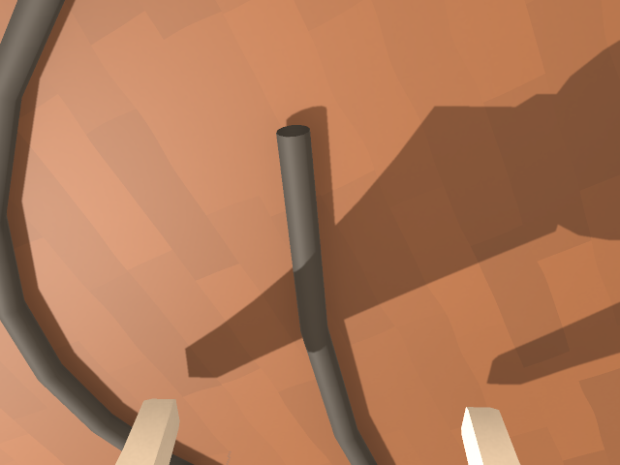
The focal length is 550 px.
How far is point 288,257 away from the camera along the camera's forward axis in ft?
0.36

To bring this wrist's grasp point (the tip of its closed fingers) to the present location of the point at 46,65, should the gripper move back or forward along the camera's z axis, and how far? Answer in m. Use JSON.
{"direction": "back", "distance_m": 0.027}

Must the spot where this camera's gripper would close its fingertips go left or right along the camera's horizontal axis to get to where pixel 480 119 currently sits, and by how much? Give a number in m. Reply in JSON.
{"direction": "right", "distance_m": 0.027}

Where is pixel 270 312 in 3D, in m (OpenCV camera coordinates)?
(-0.008, 0.017, 0.116)

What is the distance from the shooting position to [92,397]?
5.00 inches

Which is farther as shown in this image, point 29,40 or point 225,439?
point 225,439

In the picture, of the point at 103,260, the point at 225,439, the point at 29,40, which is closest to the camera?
the point at 29,40

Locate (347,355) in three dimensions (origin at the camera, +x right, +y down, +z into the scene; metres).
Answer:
(0.008, 0.027, 0.121)

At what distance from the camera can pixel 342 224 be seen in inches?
4.11

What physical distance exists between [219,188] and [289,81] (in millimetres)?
24

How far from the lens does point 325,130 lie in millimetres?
95

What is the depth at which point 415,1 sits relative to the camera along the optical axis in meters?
0.08

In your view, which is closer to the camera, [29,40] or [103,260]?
[29,40]

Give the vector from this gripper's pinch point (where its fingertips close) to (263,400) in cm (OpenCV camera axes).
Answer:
(-1.3, 0.0, 1.1)

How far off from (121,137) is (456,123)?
5.8 centimetres

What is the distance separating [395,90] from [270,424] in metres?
0.09

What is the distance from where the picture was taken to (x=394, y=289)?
112 millimetres

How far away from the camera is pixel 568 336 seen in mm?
117

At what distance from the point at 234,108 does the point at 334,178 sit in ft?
0.07

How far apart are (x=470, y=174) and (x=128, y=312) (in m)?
0.07

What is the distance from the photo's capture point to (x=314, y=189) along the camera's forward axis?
9.7 centimetres

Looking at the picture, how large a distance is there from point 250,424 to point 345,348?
0.03 meters

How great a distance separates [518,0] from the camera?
0.08 metres

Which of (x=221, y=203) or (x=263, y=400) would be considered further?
(x=263, y=400)

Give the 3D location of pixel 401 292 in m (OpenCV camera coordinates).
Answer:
(0.019, 0.012, 0.112)

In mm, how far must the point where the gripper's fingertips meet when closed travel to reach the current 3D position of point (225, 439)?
32

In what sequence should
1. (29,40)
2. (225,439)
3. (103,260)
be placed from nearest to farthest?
(29,40) < (103,260) < (225,439)
